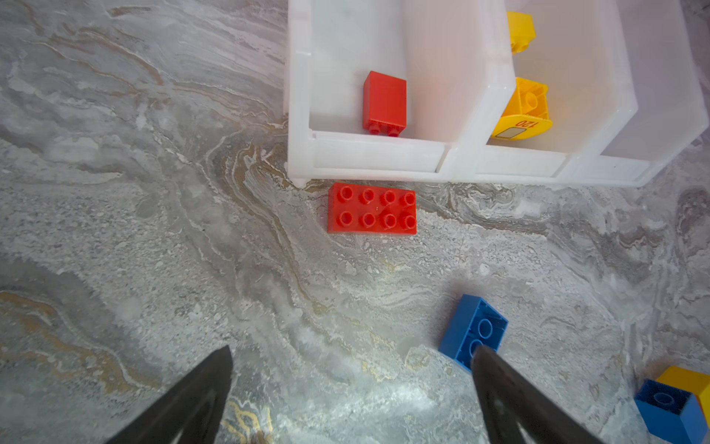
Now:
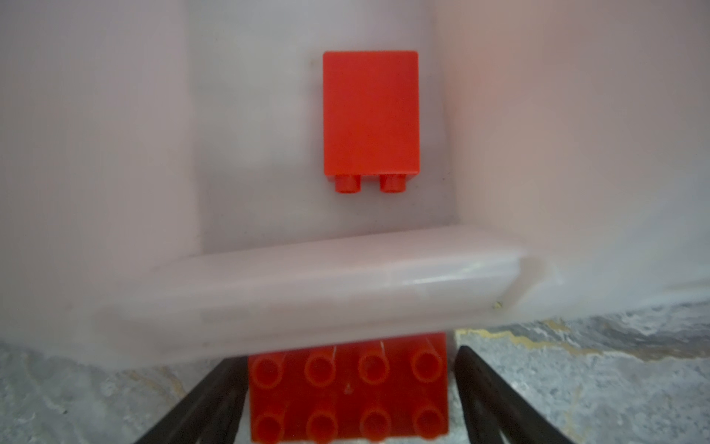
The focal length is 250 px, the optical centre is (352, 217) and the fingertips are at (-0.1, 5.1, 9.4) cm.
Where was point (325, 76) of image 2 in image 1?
[370, 80]
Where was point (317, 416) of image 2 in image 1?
[367, 214]
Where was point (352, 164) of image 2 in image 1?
[379, 117]
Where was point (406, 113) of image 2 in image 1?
[401, 102]
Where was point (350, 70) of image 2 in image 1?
[380, 80]
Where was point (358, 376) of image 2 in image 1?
[383, 201]
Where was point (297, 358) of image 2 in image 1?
[360, 189]
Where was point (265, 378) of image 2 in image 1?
[346, 195]
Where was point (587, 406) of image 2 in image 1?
[466, 246]
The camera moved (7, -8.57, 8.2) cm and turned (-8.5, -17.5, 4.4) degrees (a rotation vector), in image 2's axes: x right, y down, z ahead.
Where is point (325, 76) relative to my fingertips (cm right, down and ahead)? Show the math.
In image 1: (370, 80)
Lens distortion: small
Without the rotation = (370, 80) rotated by (8.5, 17.5, -4.4) degrees = (443, 10)
Disparity in x = 443 - 325 = 118 px
Pixels from centre = 443 - 352 = 91 px
Depth = (focal length × move right - pixels from centre × move ahead) / disparity = (250 × 7 - 91 × 8.2) / 118 = (1750 - 746.2) / 118 = 1003.8 / 118 = 8.5 cm
Right of the camera ≈ -0.9 cm
Down from the camera ≈ -4.5 cm
From the fingertips = (right, down, depth) - fingertips = (-0.9, -4.5, 8.5) - (-0.1, 5.1, 9.4) = (-0.8, -9.6, -0.9) cm
Between the fingers? no
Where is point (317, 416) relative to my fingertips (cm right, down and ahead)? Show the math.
In image 1: (367, 214)
Lens distortion: small
Without the rotation = (367, 214) rotated by (8.5, 17.5, -4.4) degrees = (447, 170)
Disparity in y = 170 - 416 = -246 px
Pixels from centre = 170 - 217 = -47 px
Depth = (focal length × move down - pixels from centre × move ahead) / disparity = (250 × (-8.57) - (-47) × 8.2) / (-246) = (-2142.5 - (-385.4)) / (-246) = -1757.1 / (-246) = 7.1 cm
Right of the camera ≈ -1.0 cm
Down from the camera ≈ 5.3 cm
From the fingertips = (right, down, depth) - fingertips = (-1.0, 5.3, 7.1) - (-0.1, 5.1, 9.4) = (-0.9, 0.2, -2.3) cm
Between the fingers? yes
